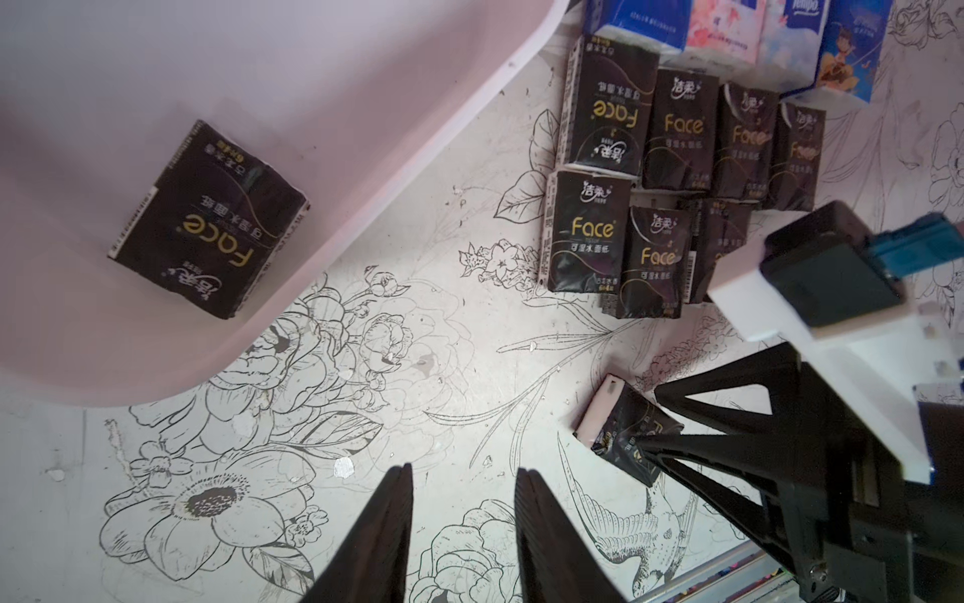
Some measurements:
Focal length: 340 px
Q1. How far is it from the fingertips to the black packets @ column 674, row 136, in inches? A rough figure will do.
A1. about 8 inches

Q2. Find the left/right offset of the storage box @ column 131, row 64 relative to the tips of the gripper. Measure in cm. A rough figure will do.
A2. left by 14 centimeters

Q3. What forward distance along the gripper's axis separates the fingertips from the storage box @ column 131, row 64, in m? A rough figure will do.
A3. about 0.11 meters

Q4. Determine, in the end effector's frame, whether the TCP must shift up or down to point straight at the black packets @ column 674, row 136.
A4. up

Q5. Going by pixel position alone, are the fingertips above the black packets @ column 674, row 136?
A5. no

